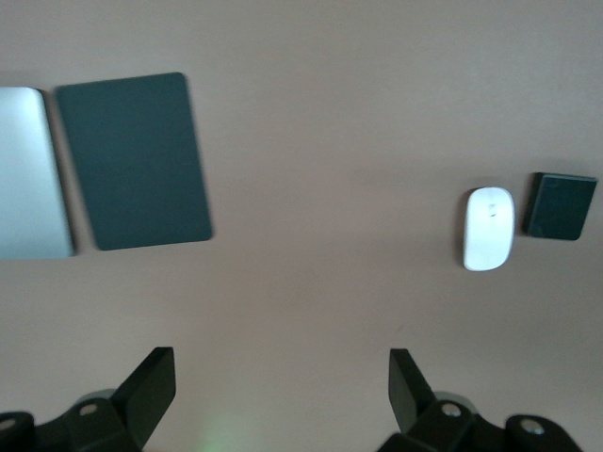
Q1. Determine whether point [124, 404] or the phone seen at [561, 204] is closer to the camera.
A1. point [124, 404]

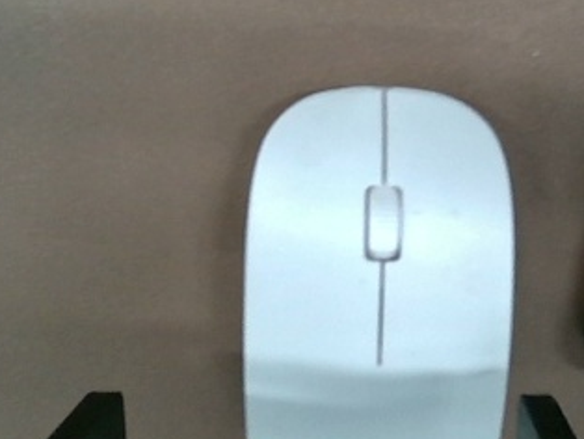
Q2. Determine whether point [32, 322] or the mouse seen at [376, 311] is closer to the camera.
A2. mouse seen at [376, 311]

